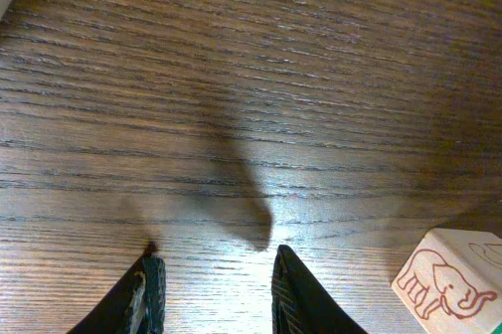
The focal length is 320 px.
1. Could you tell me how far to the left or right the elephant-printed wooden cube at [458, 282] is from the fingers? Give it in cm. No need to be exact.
8 centimeters right
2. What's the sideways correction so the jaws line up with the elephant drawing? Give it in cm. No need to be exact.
8 centimeters right
